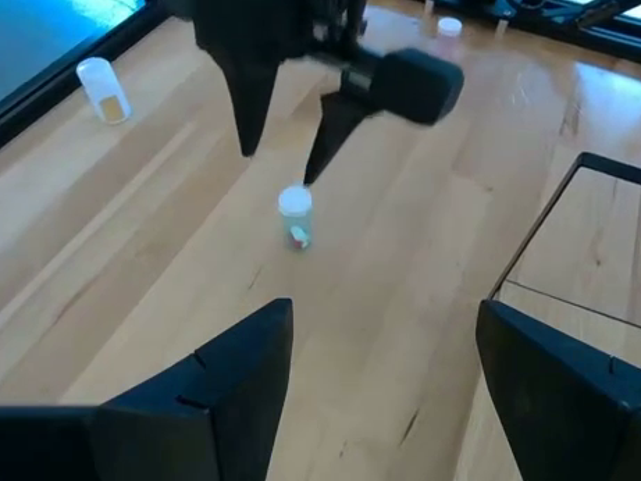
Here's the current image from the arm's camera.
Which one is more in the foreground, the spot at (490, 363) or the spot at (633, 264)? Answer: spot at (490, 363)
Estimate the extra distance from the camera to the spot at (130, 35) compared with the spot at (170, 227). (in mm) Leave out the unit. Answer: 160
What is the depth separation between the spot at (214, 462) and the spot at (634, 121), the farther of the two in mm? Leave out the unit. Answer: 452
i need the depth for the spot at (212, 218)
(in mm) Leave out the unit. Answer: 433
